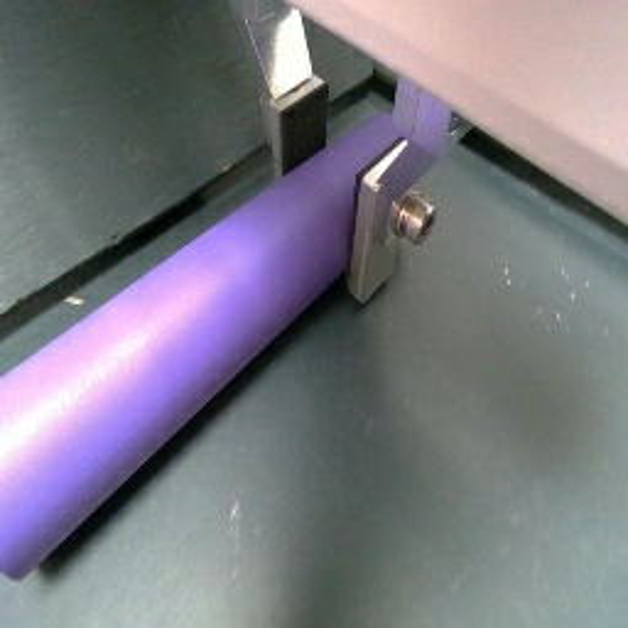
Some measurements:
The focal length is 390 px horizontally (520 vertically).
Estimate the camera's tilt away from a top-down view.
41°
